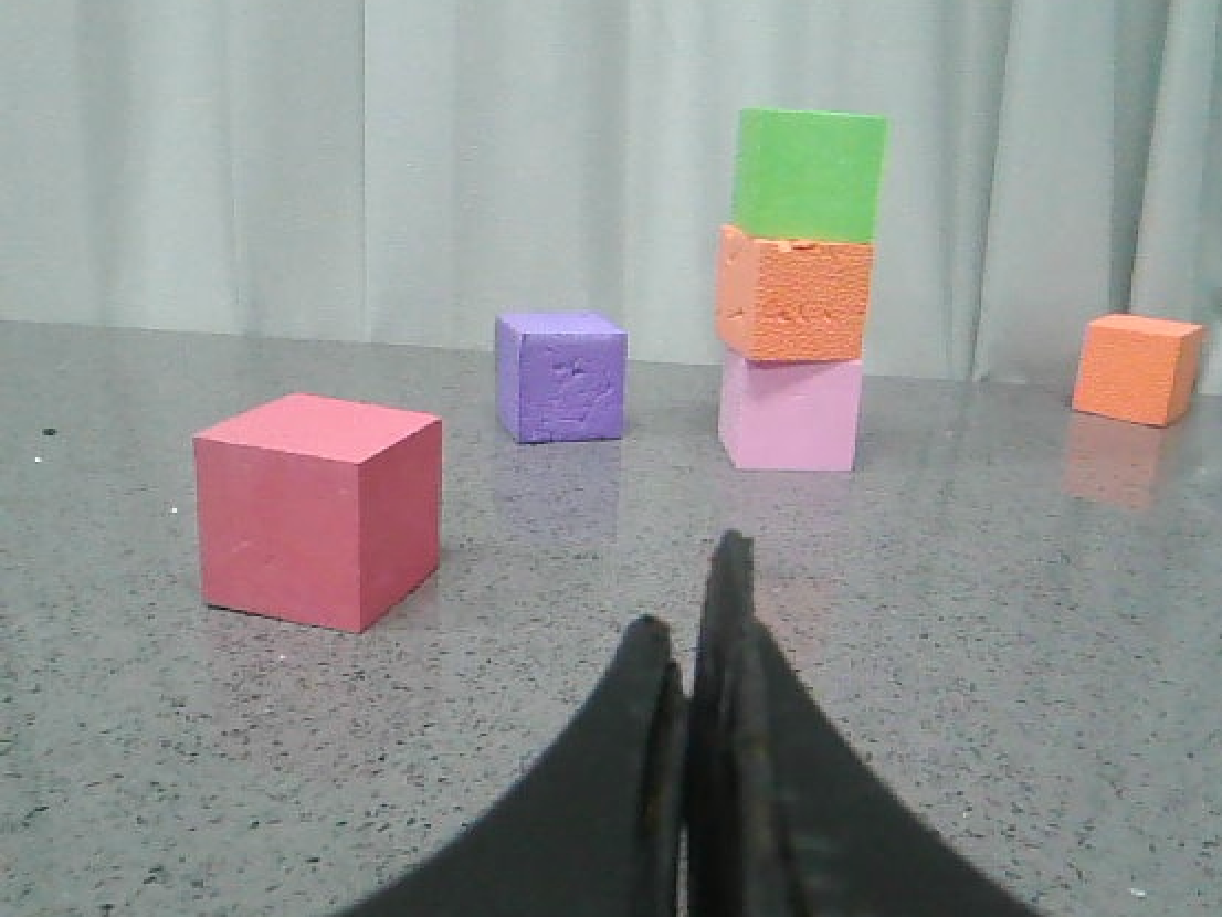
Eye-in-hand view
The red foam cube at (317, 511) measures 0.08 m across.
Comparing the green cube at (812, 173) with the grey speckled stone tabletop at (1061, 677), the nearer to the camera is the grey speckled stone tabletop.
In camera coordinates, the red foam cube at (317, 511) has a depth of 0.35 m.
